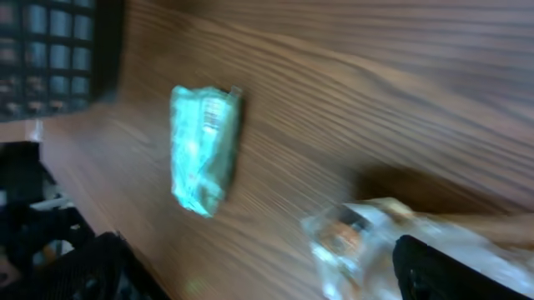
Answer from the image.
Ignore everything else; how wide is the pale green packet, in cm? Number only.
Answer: 6
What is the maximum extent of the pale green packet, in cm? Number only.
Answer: 12
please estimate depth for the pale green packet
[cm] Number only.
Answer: 23
